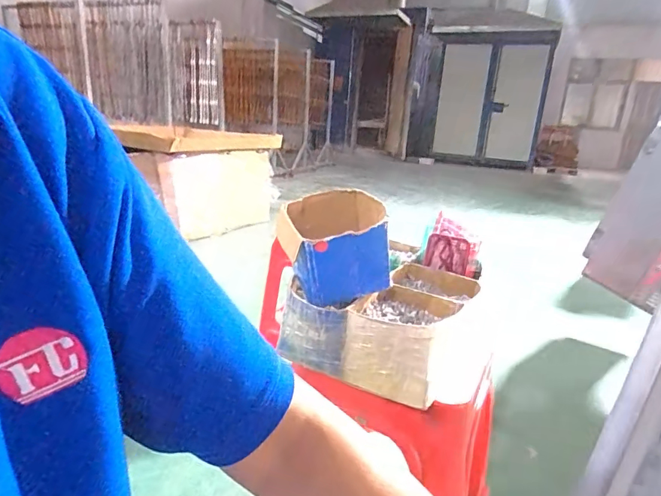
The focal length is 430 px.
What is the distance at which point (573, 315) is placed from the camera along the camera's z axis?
224.3 centimetres

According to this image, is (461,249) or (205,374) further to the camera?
(461,249)

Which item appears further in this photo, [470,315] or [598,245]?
[598,245]

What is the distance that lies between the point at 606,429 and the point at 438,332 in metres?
0.309

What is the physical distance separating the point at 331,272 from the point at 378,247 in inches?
2.99

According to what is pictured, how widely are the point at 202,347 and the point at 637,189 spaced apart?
1.081m

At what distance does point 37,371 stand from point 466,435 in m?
0.590

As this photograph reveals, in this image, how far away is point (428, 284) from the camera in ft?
2.579

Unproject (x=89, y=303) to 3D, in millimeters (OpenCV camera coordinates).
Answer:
(-108, 25, 195)

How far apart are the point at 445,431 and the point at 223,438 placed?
447mm

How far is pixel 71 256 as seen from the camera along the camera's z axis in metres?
0.191

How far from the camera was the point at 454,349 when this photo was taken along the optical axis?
2.059 feet

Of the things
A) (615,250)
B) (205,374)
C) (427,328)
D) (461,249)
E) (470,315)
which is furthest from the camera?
(615,250)

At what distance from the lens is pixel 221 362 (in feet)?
0.840

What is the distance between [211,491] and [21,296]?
989mm

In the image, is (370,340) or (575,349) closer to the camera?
(370,340)

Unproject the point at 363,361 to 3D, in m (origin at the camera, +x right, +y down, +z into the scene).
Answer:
(0.046, 0.158, 0.600)

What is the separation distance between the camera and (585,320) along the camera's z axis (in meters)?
2.205

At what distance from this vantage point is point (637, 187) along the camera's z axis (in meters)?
0.978

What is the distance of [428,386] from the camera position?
0.574m

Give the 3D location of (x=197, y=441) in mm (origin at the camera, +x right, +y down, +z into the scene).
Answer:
(-78, 114, 256)

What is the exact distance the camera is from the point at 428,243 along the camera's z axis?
0.851 m

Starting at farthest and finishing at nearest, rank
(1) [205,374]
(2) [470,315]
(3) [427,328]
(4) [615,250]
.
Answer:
(4) [615,250] → (2) [470,315] → (3) [427,328] → (1) [205,374]
